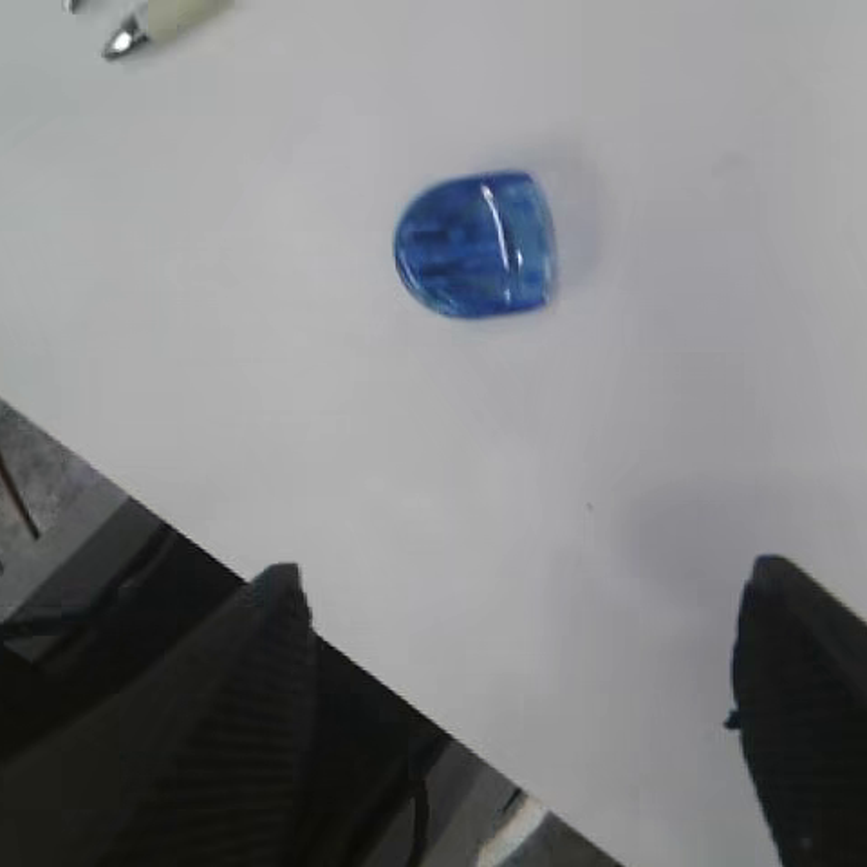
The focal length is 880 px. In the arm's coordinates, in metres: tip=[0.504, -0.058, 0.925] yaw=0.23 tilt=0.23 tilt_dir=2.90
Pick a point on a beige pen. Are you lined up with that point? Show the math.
Beige pen: pixel (132, 35)
Where the gripper would land: (608, 337)
Offset right in the image: about -0.136 m
Offset up in the image: about 0.079 m
Image right, in the arm's axes = (cos(yaw), sin(yaw)) = (cos(0.23), sin(0.23)) = (0.974, 0.228)
Image up, in the arm's axes = (-sin(yaw), cos(yaw)) = (-0.228, 0.974)
Move = offset right * image right + offset up * image up = -0.136 * (0.974, 0.228) + 0.079 * (-0.228, 0.974) = (-0.150, 0.046) m
Target = tip + move = (0.504, -0.058) + (-0.150, 0.046) = (0.354, -0.012) m
Distance to move = sqrt((-0.150)^2 + 0.046^2) = 0.157 m
Lined up (within 0.02 m)? 0.157 >= 0.02, so no
